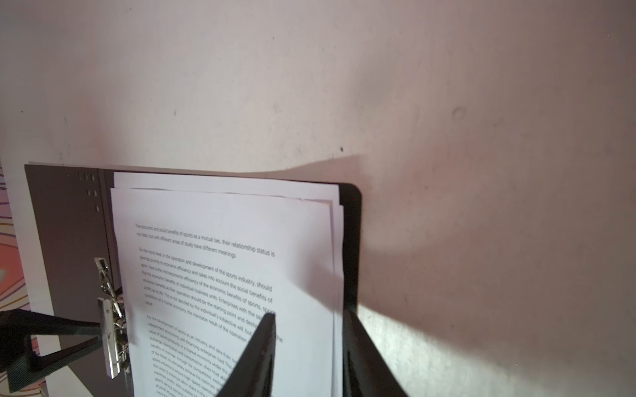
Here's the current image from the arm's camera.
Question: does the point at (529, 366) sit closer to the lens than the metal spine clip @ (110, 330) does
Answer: yes

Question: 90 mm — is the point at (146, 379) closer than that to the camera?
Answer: no

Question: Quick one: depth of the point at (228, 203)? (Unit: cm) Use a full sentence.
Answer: The z-distance from the camera to the point at (228, 203) is 13.5 cm.

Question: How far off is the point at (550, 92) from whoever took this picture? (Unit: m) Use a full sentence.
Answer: Measured from the camera, the point at (550, 92) is 0.066 m away.

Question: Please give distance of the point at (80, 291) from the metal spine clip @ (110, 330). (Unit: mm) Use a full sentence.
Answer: The straight-line distance between the point at (80, 291) and the metal spine clip @ (110, 330) is 143 mm.

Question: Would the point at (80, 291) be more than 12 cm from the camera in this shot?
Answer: yes

